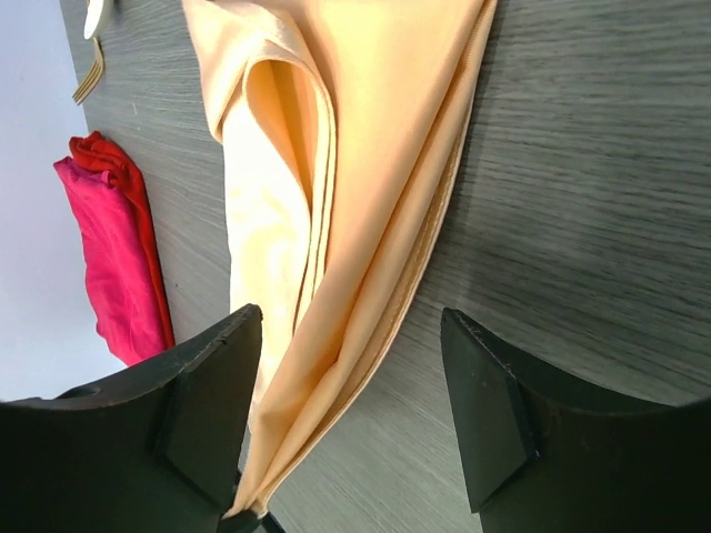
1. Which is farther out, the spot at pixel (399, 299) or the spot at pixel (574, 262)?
The spot at pixel (399, 299)
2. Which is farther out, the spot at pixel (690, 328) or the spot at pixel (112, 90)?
The spot at pixel (112, 90)
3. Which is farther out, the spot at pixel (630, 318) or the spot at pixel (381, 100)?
The spot at pixel (381, 100)
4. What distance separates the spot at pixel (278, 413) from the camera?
Approx. 6.9 inches
